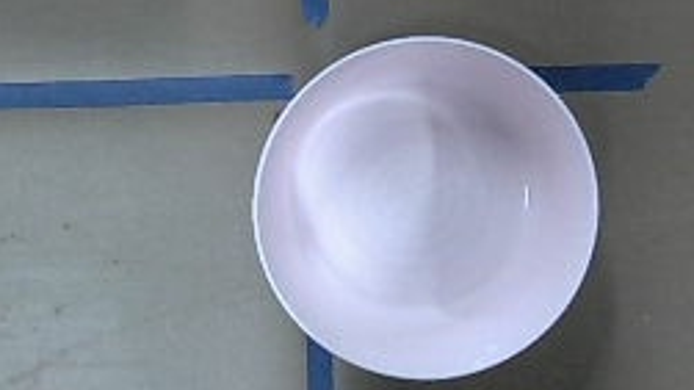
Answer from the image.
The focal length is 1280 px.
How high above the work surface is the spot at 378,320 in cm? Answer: 1.6
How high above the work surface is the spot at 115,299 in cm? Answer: 0.0
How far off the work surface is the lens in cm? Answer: 48.0
